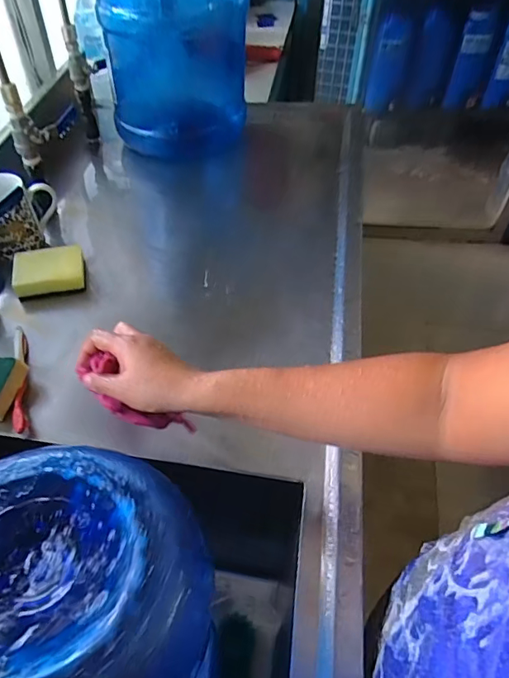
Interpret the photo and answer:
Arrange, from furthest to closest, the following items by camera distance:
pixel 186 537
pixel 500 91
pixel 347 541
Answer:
1. pixel 500 91
2. pixel 347 541
3. pixel 186 537

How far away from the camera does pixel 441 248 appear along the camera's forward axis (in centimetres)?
218.6

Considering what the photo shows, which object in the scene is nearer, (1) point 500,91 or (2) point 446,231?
(2) point 446,231

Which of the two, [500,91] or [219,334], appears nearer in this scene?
[219,334]

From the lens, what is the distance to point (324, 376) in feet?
1.367

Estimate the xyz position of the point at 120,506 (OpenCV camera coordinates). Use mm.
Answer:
(-106, 133, 359)

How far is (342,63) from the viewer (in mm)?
2468

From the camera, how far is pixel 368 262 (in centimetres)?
219.1

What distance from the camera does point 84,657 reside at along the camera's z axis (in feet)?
0.885

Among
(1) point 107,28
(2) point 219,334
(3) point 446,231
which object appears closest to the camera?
(2) point 219,334

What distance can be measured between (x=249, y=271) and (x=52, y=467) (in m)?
0.472

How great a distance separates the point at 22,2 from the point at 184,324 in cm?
73.2

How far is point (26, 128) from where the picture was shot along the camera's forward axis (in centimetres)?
73.3

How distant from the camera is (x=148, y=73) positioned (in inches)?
39.23

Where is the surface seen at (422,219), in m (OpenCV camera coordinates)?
(0.678, -0.472, 2.174)

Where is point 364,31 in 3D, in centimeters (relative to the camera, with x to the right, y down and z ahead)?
(45.5, -130.2, 234.6)

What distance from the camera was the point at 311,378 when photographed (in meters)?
0.419

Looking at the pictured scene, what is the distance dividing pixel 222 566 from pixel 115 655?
49.0cm

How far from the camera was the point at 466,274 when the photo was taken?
7.033 ft

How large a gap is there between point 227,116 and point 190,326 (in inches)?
22.71

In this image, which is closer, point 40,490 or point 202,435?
point 40,490

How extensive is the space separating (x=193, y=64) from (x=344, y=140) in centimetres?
32.9

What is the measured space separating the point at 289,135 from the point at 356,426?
804 millimetres
